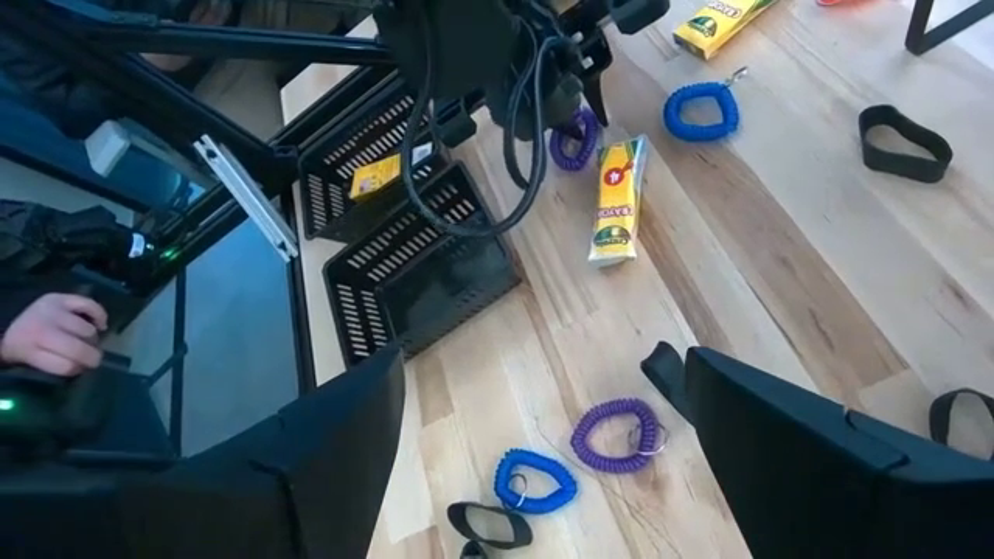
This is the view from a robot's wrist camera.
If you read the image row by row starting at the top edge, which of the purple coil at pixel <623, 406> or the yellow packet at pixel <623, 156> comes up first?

the yellow packet

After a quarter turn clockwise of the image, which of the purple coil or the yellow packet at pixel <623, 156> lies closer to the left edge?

the purple coil

